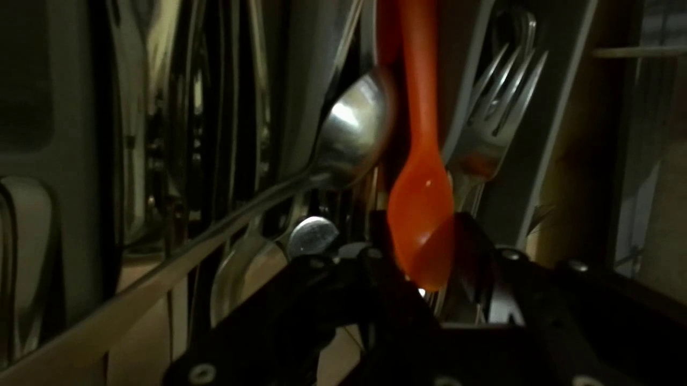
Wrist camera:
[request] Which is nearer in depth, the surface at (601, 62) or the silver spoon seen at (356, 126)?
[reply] silver spoon seen at (356, 126)
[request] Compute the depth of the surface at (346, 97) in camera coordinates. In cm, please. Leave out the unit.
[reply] 14.5
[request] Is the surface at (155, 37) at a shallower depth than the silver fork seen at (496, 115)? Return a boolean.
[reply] True
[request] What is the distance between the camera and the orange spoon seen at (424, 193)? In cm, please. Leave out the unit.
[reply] 15.8
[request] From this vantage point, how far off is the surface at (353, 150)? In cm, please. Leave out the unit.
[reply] 15.1
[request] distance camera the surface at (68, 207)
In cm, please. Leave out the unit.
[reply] 10.7
